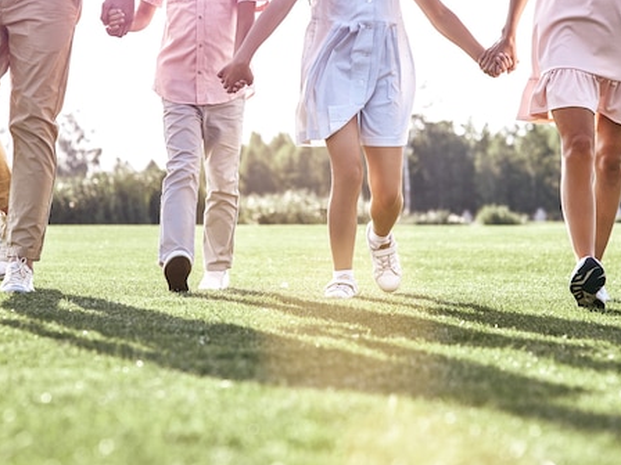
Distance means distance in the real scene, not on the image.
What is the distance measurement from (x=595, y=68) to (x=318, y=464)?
374 centimetres

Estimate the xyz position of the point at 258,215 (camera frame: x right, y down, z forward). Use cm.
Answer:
(-142, -47, 2982)

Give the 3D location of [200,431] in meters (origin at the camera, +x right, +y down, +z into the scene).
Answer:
(-0.21, 0.37, 2.07)

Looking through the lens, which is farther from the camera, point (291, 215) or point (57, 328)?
point (291, 215)

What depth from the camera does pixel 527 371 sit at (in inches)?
115

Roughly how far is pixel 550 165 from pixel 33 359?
7893cm

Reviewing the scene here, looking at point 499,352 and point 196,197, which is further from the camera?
point 196,197

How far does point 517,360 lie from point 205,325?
4.03 ft

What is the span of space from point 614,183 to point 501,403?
136 inches

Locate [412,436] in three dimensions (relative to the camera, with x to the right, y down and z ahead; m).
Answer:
(0.19, 0.39, 2.08)

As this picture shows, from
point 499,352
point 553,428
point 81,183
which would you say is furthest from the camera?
point 81,183

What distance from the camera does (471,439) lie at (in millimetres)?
2052

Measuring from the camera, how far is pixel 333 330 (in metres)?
3.88

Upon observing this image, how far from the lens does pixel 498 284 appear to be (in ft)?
22.4

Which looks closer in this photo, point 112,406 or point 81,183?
point 112,406

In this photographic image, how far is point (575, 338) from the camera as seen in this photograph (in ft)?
12.5

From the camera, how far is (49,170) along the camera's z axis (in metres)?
5.30

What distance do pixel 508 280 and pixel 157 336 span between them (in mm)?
4119

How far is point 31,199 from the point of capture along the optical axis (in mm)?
5211

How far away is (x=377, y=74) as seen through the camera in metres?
5.41

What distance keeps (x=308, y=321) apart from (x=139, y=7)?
282cm

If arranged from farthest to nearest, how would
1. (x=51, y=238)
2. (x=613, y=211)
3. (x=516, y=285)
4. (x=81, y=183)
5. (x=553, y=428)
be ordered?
1. (x=81, y=183)
2. (x=51, y=238)
3. (x=516, y=285)
4. (x=613, y=211)
5. (x=553, y=428)

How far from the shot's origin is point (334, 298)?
5.28 m
